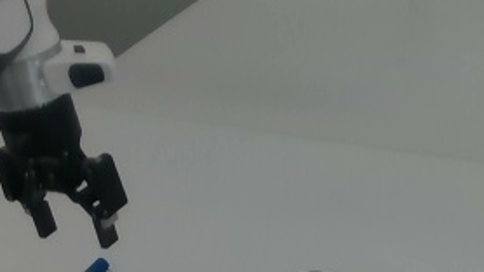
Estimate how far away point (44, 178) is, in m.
1.089
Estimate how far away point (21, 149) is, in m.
1.040
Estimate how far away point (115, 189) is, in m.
1.076
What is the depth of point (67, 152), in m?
1.055
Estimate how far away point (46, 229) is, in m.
1.147
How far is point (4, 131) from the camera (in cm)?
104.0
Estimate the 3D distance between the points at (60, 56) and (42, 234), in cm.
22.4
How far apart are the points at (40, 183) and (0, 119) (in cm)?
9.2
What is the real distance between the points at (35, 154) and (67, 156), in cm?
3.1
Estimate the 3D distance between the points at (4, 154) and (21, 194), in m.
0.049
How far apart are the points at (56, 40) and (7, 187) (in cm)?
19.1
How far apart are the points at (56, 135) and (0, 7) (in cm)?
16.5
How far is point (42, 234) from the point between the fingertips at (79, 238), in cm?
4.3
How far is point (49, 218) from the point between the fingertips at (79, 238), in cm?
4.5
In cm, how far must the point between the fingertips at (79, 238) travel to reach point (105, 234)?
5.1
